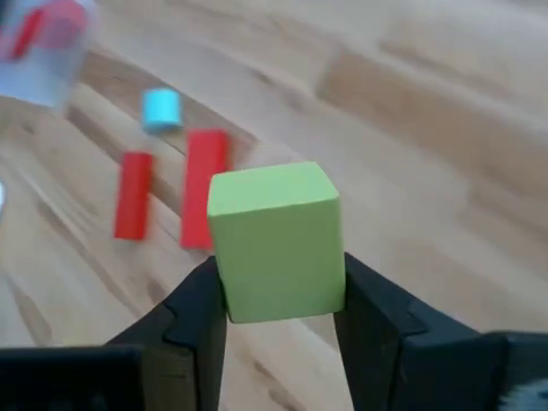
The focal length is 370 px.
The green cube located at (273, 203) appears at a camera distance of 8.3 centimetres.
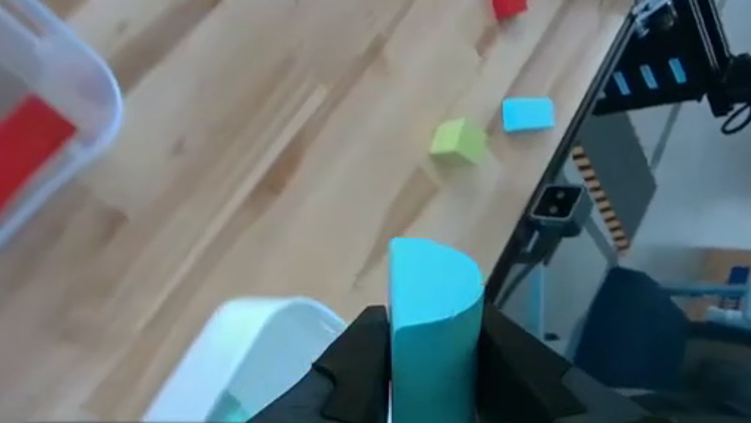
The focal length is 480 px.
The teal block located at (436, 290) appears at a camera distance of 9.7 centimetres.
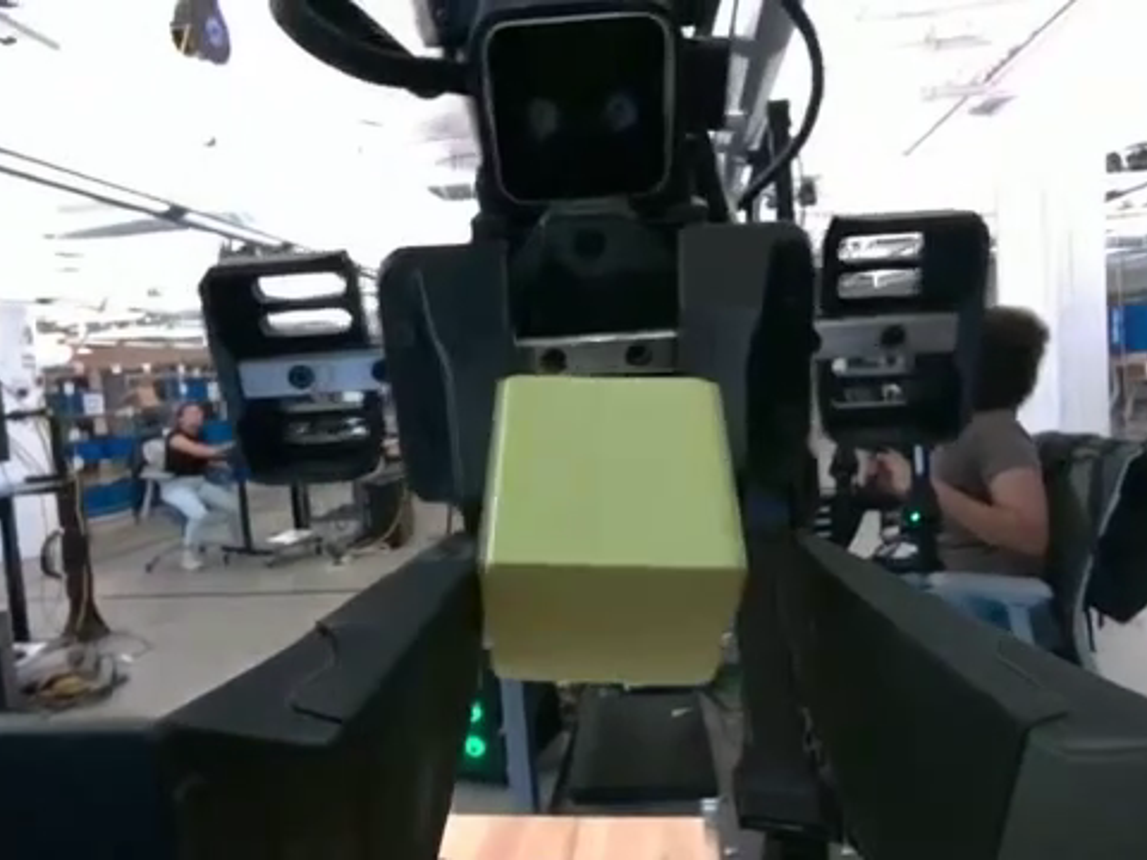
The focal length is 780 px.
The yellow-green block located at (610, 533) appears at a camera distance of 10.6 centimetres.
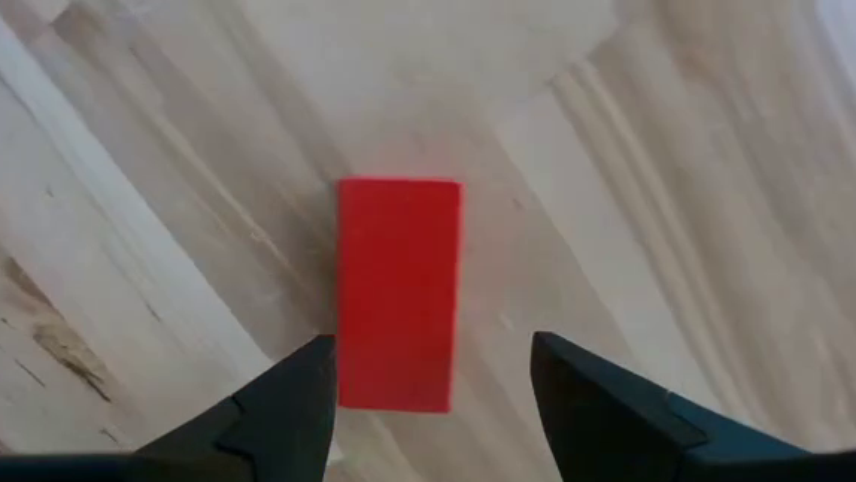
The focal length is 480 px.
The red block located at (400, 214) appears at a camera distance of 11.9 centimetres.
